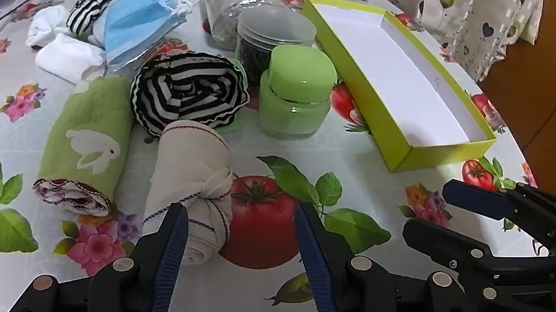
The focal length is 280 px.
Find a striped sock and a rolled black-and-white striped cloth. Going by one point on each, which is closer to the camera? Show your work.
Striped sock: pixel (91, 13), depth ≈ 24.3 cm
Rolled black-and-white striped cloth: pixel (190, 93), depth ≈ 20.9 cm
Comparison: 20.9 < 24.3
Answer: rolled black-and-white striped cloth
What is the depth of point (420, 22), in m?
0.57
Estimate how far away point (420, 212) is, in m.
0.19
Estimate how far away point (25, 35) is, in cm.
30.5
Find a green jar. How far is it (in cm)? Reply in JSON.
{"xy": [296, 96], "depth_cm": 18.7}
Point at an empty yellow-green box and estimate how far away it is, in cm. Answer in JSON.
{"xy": [399, 73], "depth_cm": 31.2}
